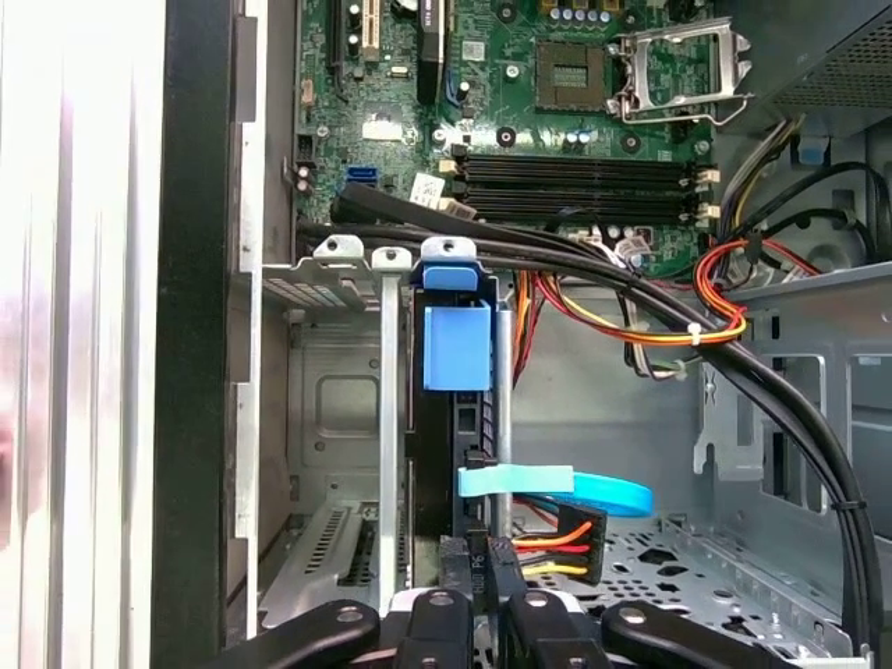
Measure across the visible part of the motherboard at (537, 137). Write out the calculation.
Physical size ≈ 24.5 cm
Edge pixels: (296, 137), (711, 137)
Size in pixels = 711 − 296 = 415 px
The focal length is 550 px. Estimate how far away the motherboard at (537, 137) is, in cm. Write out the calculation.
Depth = focal length × physical size / size in pixels = 550 × 24.5 / 415 = 32.5 cm
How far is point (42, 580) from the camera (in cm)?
31.4
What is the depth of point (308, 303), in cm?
28.6
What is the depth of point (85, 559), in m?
0.316
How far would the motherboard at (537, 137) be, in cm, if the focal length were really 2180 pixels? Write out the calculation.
Depth = focal length × physical size / size in pixels = 2180 × 24.5 / 415 = 128.7 cm
